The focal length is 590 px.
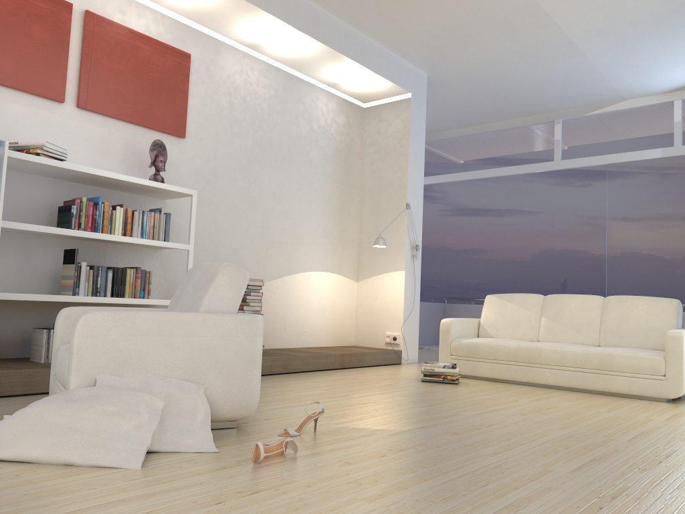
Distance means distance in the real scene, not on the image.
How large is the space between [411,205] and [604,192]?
27.2 feet

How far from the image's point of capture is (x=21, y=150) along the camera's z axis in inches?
162

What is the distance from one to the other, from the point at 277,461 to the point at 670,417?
2.91 metres

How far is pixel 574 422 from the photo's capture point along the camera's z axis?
142 inches

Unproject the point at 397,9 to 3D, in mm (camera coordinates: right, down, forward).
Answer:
(538, -2444, 5850)

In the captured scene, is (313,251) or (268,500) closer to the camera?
(268,500)

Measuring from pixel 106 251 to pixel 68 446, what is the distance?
286 cm

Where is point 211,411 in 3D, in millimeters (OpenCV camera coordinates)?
(-629, 741, 2838)

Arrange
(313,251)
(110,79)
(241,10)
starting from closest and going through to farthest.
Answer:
(110,79)
(241,10)
(313,251)

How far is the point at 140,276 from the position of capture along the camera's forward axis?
15.2ft

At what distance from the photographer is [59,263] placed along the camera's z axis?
15.0 feet

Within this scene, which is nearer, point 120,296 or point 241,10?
point 120,296

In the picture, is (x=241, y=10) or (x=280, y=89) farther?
(x=280, y=89)

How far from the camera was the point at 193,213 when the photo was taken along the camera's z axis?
4.97 meters

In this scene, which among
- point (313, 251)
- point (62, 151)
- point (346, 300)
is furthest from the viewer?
point (346, 300)

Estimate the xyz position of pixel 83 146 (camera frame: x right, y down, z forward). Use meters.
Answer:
(-2.06, -0.88, 4.72)

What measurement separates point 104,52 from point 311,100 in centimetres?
254

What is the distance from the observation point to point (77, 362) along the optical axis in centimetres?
254

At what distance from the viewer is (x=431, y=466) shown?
2.44 meters

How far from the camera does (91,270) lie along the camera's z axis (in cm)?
435

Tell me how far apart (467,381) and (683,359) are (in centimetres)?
177

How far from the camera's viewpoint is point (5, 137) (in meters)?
4.27

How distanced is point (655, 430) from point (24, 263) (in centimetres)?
437
